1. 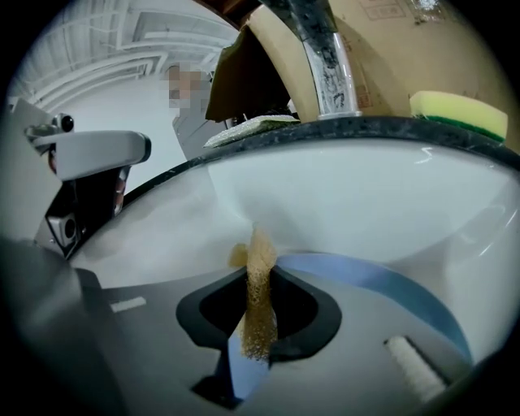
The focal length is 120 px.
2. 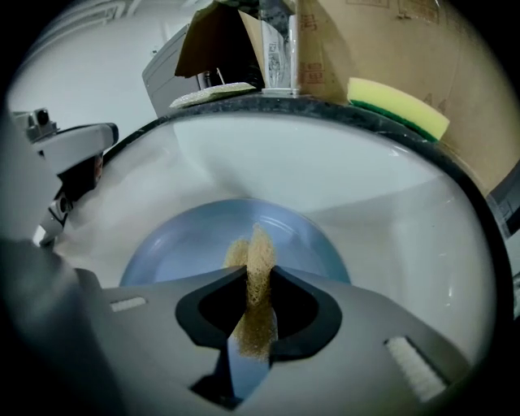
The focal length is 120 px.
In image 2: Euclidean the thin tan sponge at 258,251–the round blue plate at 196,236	12 cm
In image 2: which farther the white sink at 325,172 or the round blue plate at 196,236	the round blue plate
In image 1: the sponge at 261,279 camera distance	9 cm
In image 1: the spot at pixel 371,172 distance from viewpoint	7 cm
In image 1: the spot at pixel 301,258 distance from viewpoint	14 cm
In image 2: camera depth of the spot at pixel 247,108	10 cm
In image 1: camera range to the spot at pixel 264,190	15 cm
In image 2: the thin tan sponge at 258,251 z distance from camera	10 cm
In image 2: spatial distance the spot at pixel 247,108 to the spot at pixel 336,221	16 cm
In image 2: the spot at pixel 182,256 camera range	15 cm
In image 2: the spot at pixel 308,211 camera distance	16 cm
